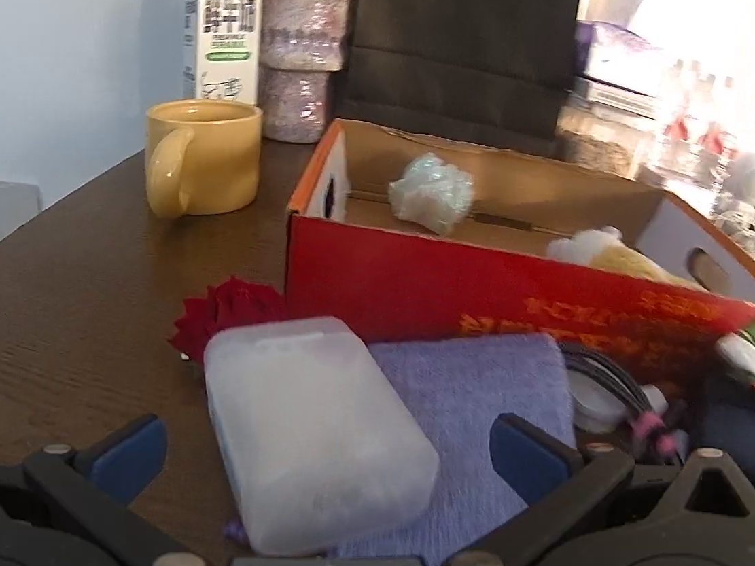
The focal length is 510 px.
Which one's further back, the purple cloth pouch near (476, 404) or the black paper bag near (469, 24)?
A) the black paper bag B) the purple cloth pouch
A) the black paper bag
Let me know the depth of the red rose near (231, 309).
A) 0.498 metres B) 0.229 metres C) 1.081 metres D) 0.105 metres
B) 0.229 metres
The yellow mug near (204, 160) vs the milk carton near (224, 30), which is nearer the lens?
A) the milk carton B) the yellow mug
B) the yellow mug
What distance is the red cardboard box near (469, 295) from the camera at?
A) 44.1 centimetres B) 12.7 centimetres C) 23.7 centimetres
C) 23.7 centimetres
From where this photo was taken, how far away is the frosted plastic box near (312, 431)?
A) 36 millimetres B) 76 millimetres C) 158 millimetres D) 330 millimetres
C) 158 millimetres
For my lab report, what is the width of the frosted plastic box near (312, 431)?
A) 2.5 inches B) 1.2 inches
A) 2.5 inches
